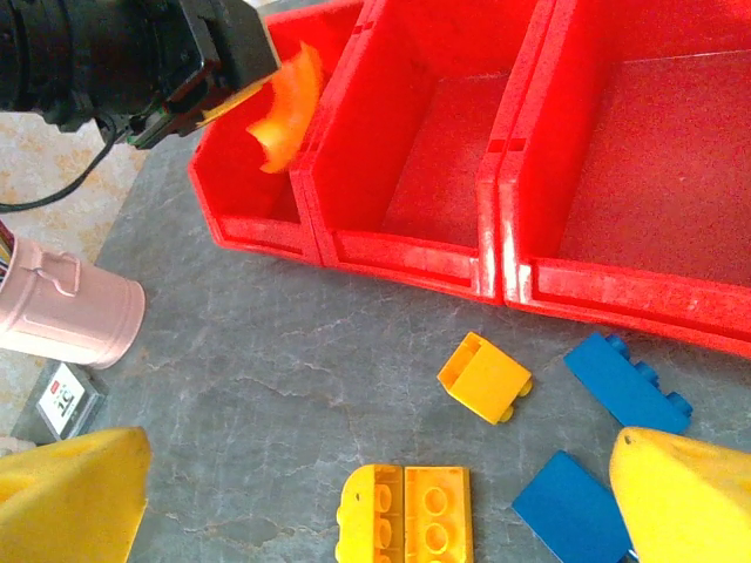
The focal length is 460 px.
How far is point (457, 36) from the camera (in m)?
0.299
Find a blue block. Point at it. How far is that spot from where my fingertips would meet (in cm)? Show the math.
Where the fingertips would meet: at (382, 450), depth ≈ 9.3 cm
Blue block: at (627, 387), depth ≈ 18.4 cm
Forward = object depth - fingertip depth = 18.4 - 9.3 = 9.1 cm
Right of the fingertips ≈ 9.9 cm
Down from the fingertips ≈ 0.9 cm
Straight-line distance = √(forward² + right² + down²) = √(9.1² + 9.9² + 0.9²) = 13.5 cm
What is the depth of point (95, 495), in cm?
7.7
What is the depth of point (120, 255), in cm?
50.3
